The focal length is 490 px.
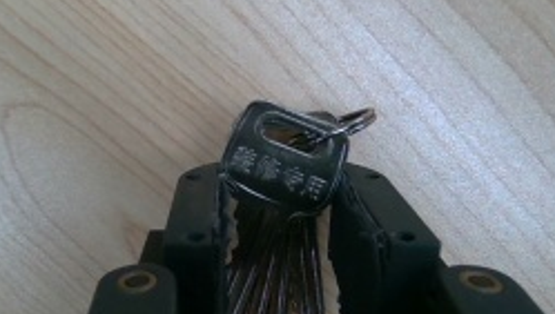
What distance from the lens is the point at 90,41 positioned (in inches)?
4.58

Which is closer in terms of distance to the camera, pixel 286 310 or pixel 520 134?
pixel 286 310

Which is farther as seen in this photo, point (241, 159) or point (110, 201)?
point (110, 201)

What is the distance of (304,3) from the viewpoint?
0.118 metres

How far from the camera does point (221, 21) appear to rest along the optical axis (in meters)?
0.117

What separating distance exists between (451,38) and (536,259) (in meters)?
0.057

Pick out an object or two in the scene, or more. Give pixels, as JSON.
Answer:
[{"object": "small ring", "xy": [346, 121]}]

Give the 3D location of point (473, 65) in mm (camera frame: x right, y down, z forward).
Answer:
(46, -22, 119)

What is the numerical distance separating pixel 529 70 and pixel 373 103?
0.122 feet

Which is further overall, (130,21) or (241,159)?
(130,21)

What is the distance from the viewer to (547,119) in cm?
12.1

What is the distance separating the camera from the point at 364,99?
119mm

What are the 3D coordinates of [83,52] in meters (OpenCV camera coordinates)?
(-0.048, -0.026, 0.116)

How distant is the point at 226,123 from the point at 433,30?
54 mm

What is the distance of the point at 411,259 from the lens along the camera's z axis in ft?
0.242

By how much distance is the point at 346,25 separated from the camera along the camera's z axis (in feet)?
0.387

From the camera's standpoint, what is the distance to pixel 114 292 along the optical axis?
0.215ft
